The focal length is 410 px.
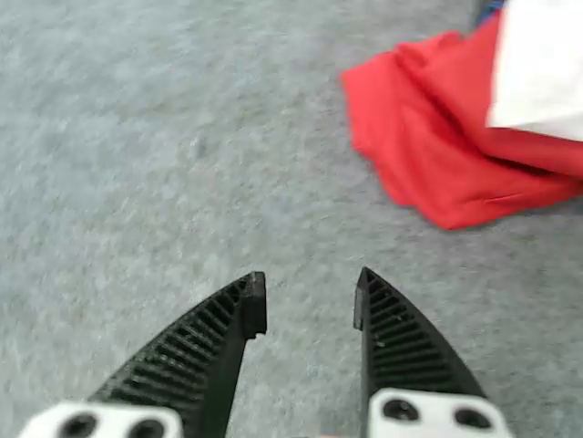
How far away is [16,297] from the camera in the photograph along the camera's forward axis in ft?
0.963

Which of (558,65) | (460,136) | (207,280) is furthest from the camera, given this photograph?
(207,280)

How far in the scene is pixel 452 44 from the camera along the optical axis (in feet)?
0.812

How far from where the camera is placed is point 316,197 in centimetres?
27.8

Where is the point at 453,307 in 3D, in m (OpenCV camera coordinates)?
(0.112, 0.061, 0.273)

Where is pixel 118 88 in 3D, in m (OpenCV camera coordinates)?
(-0.113, -0.087, 0.288)

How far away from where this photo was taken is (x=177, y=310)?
28.5 centimetres

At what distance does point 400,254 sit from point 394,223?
21 millimetres

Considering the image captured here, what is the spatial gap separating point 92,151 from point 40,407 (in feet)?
0.605

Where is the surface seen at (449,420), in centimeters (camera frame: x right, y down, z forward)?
(2.9, 3.5, 7.2)

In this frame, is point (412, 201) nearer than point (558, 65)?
No

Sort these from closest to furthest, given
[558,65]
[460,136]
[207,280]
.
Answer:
[558,65] < [460,136] < [207,280]

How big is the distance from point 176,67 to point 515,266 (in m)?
0.262

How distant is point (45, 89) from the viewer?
0.956 feet

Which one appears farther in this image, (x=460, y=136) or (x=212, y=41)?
(x=212, y=41)

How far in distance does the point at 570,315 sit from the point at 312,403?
0.583ft

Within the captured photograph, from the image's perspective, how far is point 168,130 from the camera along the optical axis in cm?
28.6

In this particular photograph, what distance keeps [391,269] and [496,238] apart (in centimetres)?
7.0

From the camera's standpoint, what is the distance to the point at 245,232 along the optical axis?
0.282 m

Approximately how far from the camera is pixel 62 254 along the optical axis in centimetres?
29.1

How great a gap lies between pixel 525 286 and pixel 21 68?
374 mm

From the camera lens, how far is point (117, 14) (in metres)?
0.288

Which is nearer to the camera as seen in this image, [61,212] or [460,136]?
[460,136]
